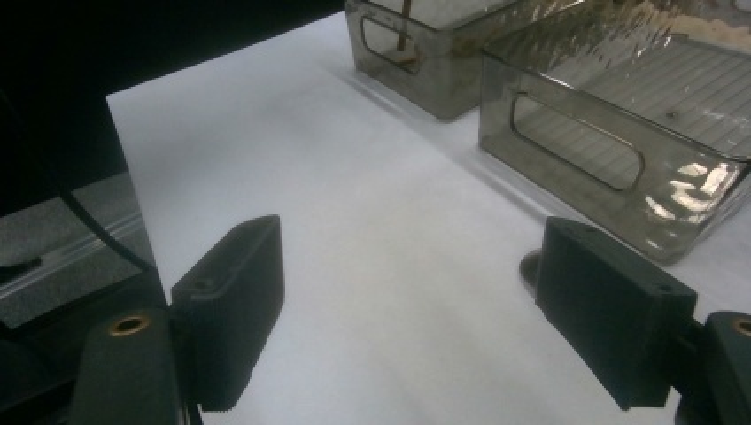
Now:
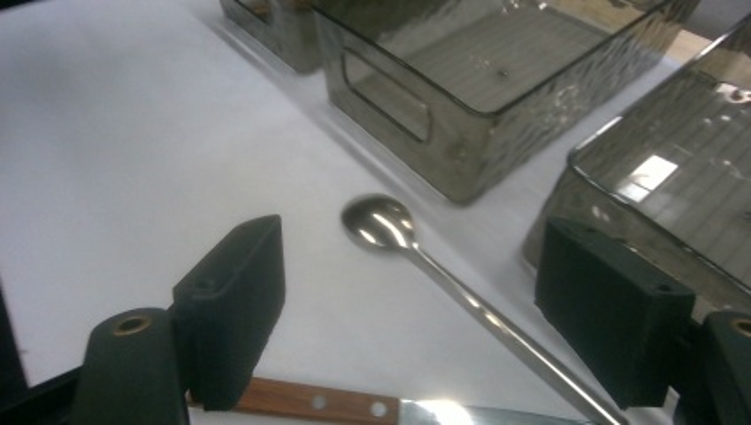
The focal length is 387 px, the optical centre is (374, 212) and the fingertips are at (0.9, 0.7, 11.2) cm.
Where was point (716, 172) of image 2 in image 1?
out of view
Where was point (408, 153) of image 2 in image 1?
[586, 203]
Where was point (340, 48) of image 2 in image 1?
[512, 93]
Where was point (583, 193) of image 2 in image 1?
out of view
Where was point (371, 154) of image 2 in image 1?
[538, 204]
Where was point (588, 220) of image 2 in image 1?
out of view
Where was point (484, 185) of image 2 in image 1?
[696, 240]
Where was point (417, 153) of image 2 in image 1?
[600, 203]
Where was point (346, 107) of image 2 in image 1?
[502, 153]
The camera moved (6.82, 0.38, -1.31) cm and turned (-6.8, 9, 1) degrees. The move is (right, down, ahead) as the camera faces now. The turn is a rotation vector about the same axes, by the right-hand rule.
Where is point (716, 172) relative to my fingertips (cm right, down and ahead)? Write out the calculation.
Same point in image 1: out of view, so can't triangulate
Depth ≈ 25.6 cm
Right of the camera ≈ 22.9 cm
Down from the camera ≈ -2.7 cm
Offset = (right, down, depth) − fingertips = (22.9, -2.7, 25.6) − (0.9, 0.7, 11.2) = (22.0, -3.4, 14.4) cm
Between the fingers? no
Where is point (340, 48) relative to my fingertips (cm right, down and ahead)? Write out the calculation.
Same point in image 1: (512, 93)
Lens distortion: small
Corrected for the turn = (512, 93) rotated by (6.8, -9, -1) degrees = (449, 45)
Disparity in x = 449 − 340 = 109 px
Pixels from centre = 449 − 374 = 75 px
Depth = (focal length × move right − pixels from centre × move ahead) / disparity = (387 × 6.82 − 75 × (-1.31)) / 109 = (2639.34 − (-98.25)) / 109 = 2737.59 / 109 = 25.1 cm
Right of the camera = (x − centre x) × depth / focal length = (340 − 374) × 25.1 / 387 = -2.2 cm
Down from the camera = (y − centre y) × depth / focal length = (48 − 212) × 25.1 / 387 = -10.6 cm
Offset = (right, down, depth) − fingertips = (-2.2, -10.6, 25.1) − (0.9, 0.7, 11.2) = (-3.1, -11.3, 13.9) cm
Between the fingers? no
